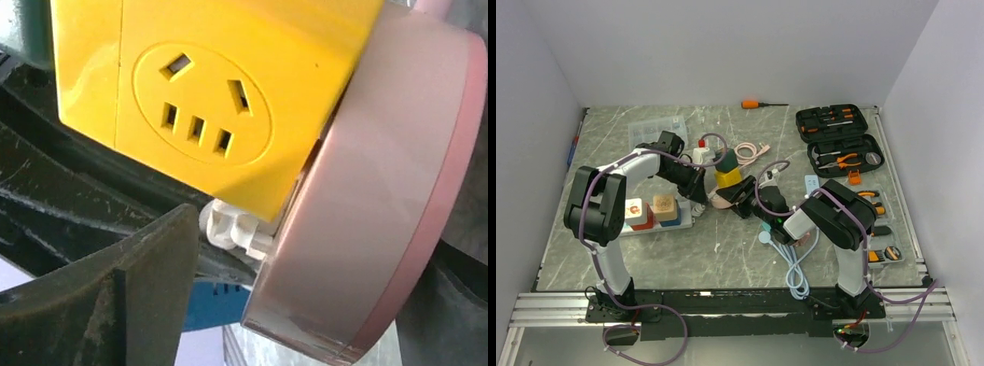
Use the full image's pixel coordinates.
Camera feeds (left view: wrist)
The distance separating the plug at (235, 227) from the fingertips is 1.8 centimeters.
